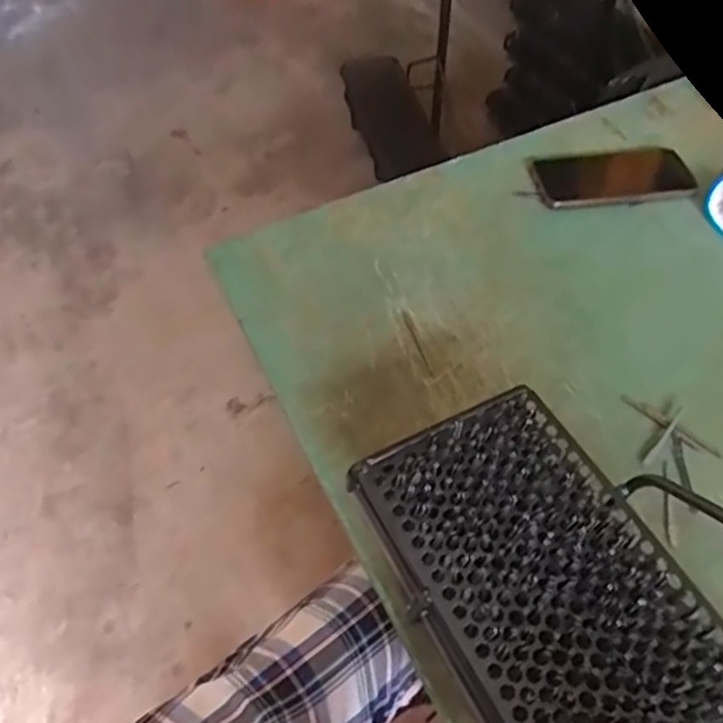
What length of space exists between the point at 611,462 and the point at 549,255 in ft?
0.754

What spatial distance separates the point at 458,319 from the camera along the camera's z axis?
59.2cm

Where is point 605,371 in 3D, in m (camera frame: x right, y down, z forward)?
(0.213, 0.009, 0.564)

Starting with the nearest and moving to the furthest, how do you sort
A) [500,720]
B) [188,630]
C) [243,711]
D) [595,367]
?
[500,720]
[243,711]
[595,367]
[188,630]

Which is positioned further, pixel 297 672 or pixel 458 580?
pixel 297 672

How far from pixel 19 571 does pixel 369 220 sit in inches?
35.92

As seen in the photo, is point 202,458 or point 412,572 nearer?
point 412,572

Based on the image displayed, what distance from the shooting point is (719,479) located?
49.9 centimetres

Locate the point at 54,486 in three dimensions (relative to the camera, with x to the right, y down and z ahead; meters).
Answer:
(-0.571, 0.231, 1.196)

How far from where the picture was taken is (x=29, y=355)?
1363 millimetres

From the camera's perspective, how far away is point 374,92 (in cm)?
174.7

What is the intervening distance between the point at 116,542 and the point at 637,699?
979 mm

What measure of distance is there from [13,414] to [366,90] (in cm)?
121.0

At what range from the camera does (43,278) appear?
1.524 meters

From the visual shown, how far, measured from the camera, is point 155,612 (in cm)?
106.0

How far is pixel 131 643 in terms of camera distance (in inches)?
40.82

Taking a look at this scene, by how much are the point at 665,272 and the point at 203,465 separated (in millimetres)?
850

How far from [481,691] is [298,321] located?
0.331 m

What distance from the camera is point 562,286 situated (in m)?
0.621

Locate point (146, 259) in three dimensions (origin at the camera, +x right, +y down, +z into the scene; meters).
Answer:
(-0.512, -0.242, 1.537)

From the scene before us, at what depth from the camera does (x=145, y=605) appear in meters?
1.069

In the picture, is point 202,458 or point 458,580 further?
point 202,458

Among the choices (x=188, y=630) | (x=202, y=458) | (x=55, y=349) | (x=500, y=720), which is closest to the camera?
(x=500, y=720)
